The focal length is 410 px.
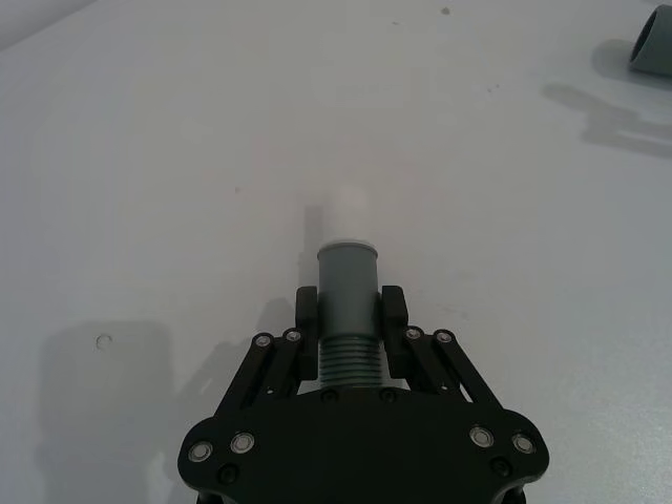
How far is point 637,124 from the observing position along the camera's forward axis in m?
0.205

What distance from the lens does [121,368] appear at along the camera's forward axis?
162mm

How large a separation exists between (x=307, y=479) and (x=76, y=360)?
12.5cm

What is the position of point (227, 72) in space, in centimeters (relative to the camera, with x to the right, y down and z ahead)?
(-5.8, -9.7, 22.1)

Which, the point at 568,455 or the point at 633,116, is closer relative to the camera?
the point at 568,455

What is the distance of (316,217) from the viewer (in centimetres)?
18.7

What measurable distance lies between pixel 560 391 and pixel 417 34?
191 millimetres

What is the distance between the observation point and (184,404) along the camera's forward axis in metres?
0.157

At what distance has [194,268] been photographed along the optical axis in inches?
7.02

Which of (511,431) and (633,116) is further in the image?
(633,116)

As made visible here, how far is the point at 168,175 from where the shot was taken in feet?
0.643

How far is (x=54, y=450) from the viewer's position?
5.89 inches

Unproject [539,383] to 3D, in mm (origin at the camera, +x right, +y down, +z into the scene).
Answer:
(78, 50, 157)

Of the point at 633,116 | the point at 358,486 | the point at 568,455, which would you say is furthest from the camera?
the point at 633,116

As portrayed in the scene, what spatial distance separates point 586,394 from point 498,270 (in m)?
0.057

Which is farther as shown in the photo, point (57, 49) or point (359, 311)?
point (57, 49)

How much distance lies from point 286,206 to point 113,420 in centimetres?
11.0

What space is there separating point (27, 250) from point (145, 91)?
0.099 metres

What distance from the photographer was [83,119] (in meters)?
0.213

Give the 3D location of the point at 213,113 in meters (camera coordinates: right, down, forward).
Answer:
(-0.062, -0.071, 0.209)

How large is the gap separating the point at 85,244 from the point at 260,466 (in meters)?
0.144

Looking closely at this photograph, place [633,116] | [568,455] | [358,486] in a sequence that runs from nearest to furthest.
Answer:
[358,486]
[568,455]
[633,116]

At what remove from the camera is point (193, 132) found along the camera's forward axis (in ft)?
0.674
